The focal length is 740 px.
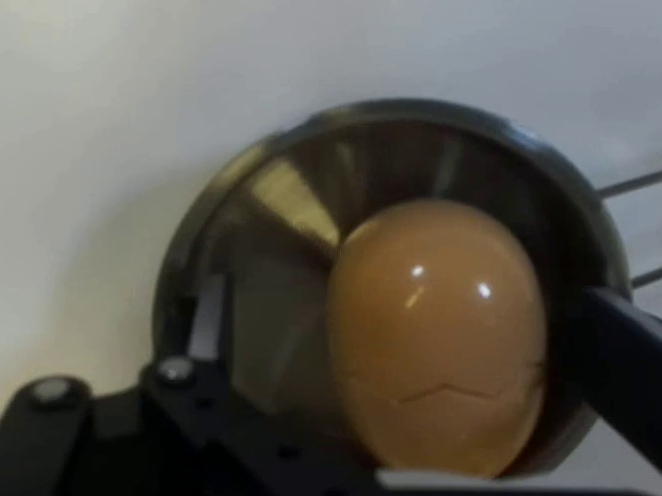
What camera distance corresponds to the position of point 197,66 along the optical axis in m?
0.16

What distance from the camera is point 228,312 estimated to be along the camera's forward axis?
0.14 meters

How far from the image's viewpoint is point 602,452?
0.20 m

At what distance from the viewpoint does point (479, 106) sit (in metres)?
0.17

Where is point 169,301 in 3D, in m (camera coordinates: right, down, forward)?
(-0.037, 0.012, 0.164)

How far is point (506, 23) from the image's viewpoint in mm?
162

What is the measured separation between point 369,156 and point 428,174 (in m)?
0.01

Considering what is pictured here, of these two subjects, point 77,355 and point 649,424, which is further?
point 77,355

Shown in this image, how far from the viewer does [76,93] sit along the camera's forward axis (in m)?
0.16

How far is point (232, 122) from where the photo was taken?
16.4cm

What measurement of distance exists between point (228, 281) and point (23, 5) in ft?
0.24

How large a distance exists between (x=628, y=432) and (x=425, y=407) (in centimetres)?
3.8

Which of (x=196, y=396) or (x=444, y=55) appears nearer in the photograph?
(x=196, y=396)

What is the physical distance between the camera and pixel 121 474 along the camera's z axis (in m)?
0.11

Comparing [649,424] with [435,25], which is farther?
[435,25]

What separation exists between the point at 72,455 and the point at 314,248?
82 mm

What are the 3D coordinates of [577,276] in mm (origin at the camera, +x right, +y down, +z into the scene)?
(54, 6, 168)

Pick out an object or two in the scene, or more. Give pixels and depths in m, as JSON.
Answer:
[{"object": "brown egg", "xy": [435, 330], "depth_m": 0.151}, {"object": "small silver pan", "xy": [401, 112], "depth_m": 0.158}]
